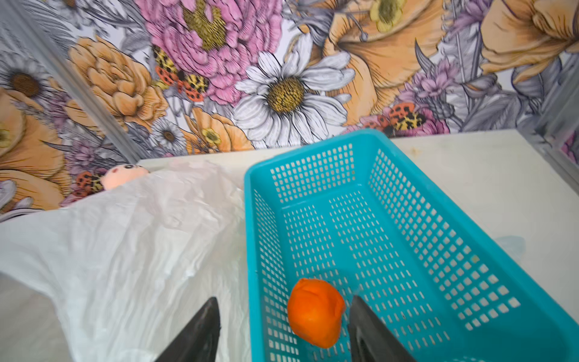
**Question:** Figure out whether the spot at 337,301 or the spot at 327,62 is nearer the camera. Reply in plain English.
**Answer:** The spot at 337,301 sits closer.

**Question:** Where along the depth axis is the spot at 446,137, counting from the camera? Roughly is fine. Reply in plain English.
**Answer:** 0.47m from the camera.

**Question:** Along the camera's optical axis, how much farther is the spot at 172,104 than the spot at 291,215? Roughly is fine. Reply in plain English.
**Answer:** 0.19m.

